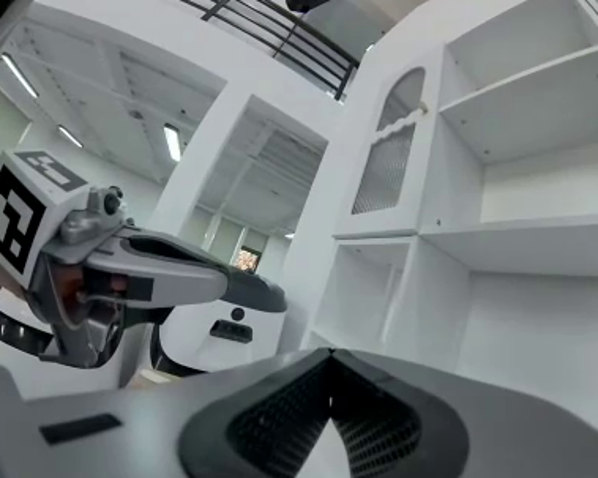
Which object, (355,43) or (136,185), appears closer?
(355,43)

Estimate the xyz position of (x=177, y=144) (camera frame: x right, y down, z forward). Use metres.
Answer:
(-1.662, -1.249, 2.967)

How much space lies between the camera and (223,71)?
1.633 m

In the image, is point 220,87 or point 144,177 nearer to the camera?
point 220,87

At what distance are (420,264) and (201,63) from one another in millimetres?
2087

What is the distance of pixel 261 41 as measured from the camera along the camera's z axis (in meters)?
2.004

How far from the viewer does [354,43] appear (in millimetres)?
3244

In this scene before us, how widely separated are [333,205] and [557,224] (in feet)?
4.022

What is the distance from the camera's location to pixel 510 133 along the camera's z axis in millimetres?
395

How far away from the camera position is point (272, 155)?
2828 mm

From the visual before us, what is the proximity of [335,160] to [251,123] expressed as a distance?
1125mm

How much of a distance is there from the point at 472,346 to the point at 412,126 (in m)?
0.557

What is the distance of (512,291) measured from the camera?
0.390 metres

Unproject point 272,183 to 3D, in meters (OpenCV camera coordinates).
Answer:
(-0.426, -0.854, 3.648)

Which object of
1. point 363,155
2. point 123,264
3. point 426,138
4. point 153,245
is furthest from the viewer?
point 363,155

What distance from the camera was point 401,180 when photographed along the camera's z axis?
1.589 ft

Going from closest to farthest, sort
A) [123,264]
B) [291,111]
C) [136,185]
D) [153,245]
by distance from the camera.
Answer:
1. [123,264]
2. [153,245]
3. [291,111]
4. [136,185]

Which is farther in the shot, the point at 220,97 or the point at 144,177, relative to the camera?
the point at 144,177

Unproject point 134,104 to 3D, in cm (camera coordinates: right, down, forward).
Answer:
(-204.6, -158.7, 242.7)

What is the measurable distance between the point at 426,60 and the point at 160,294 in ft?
2.792

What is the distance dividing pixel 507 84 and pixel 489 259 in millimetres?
356

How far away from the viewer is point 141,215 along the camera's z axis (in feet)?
18.138

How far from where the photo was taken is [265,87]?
1.769 meters
